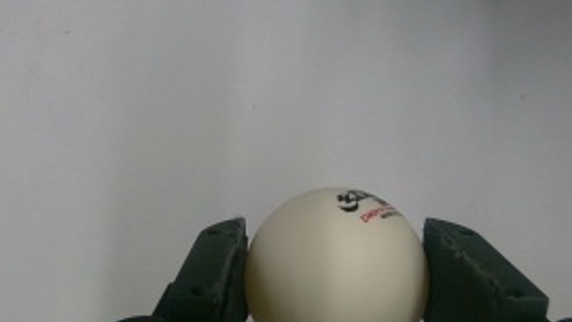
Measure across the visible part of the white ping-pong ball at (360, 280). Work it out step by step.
Actual size ~ 3.2 cm
Endpoints: (246, 280), (426, 280)
Size in the image = 426 - 246 = 180 px
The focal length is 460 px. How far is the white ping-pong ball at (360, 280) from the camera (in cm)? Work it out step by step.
Depth = focal length * actual size / size in the image = 460 * 3.2 / 180 = 8.2 cm
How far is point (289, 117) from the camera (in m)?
0.24
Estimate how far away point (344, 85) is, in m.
0.24
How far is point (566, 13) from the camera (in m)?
0.23
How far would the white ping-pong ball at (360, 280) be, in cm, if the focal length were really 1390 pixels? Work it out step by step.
Depth = focal length * actual size / size in the image = 1390 * 3.2 / 180 = 24.7 cm
